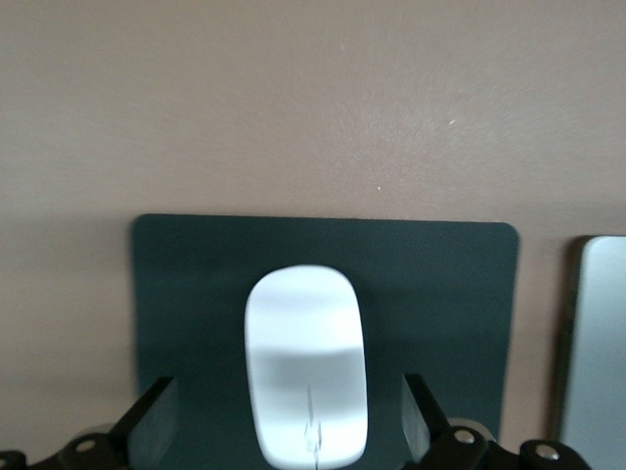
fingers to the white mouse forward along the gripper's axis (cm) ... 2.5
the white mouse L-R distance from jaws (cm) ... right: 0.5
